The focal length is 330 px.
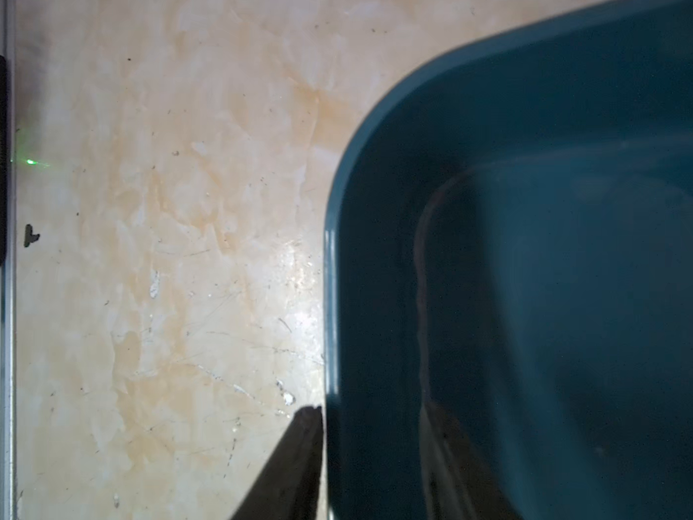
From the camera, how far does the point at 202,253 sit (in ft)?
0.71

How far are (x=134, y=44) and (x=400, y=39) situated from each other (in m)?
0.22

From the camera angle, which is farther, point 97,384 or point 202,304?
point 97,384

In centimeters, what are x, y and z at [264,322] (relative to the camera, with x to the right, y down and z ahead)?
(-4.6, 3.3, 19.3)

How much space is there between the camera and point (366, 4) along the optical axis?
0.18 meters

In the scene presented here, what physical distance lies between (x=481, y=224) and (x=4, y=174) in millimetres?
411

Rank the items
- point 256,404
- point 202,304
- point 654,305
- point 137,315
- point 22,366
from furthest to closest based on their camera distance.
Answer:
point 22,366 → point 137,315 → point 202,304 → point 256,404 → point 654,305

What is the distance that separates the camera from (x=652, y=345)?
11.5 cm

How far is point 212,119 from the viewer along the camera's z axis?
0.732ft

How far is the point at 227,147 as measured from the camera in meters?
0.21

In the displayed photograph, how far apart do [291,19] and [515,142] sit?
0.16 m

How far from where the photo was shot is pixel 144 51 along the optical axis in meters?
0.26

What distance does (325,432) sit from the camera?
0.10m

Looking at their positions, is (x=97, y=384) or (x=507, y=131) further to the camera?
(x=97, y=384)

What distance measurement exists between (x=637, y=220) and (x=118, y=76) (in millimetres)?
349

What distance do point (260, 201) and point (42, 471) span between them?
0.25 m

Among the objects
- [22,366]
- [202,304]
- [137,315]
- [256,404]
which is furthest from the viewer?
[22,366]

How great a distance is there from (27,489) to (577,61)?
15.85 inches

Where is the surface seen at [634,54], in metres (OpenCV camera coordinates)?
(0.081, -0.054, 0.086)

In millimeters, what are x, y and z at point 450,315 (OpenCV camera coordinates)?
(46, 22, 144)

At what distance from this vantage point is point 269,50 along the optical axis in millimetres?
209

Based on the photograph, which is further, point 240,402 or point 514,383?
point 240,402

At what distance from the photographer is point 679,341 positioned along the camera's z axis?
4.40 inches
